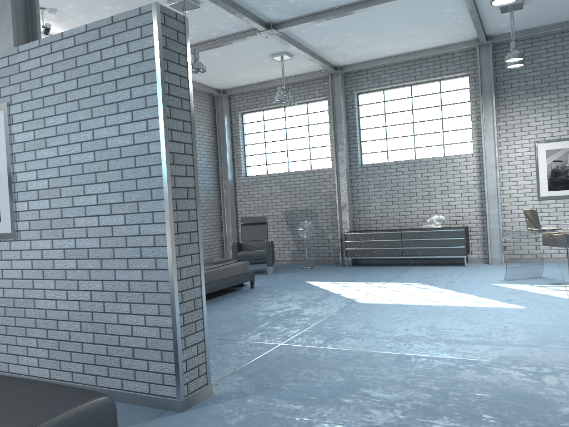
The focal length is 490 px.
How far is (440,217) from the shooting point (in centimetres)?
895

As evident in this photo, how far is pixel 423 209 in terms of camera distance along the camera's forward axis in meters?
9.48

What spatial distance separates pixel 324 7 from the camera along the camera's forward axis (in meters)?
6.94

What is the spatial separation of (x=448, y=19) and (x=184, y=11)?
4.09 meters

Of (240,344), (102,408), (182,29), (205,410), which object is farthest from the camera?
(240,344)

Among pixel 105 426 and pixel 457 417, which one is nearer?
pixel 105 426

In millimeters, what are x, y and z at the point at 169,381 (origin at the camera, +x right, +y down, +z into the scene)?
(-713, 1036, 3048)

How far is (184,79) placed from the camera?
10.5 feet

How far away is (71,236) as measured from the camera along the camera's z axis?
340cm

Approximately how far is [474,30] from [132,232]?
7.32 meters

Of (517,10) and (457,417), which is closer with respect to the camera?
(457,417)

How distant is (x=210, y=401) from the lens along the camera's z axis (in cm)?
315

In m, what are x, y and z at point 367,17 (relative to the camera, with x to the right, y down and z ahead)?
(1.25, -2.94, 7.41)

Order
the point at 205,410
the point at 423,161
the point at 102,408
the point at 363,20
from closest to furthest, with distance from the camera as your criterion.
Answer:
the point at 102,408 < the point at 205,410 < the point at 363,20 < the point at 423,161

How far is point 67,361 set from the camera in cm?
346

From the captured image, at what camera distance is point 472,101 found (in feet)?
29.6

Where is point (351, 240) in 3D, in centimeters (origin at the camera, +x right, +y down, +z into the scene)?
(131, 53, 962)

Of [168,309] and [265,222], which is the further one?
[265,222]

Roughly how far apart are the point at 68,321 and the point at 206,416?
1.26 metres

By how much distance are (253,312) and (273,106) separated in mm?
6226

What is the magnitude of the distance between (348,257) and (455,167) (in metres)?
2.62

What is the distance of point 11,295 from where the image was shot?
3724 millimetres

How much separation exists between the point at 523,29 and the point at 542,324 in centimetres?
589
